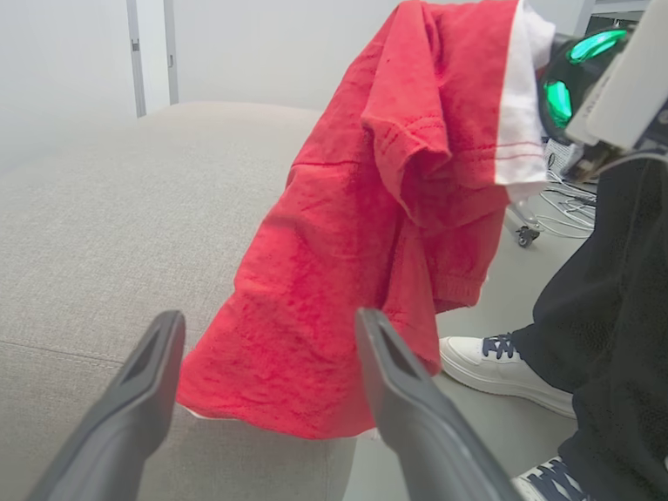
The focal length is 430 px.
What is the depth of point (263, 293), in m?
0.238
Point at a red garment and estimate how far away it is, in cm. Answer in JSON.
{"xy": [379, 232], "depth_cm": 21.5}
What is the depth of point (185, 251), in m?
0.410
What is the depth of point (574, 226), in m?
1.410
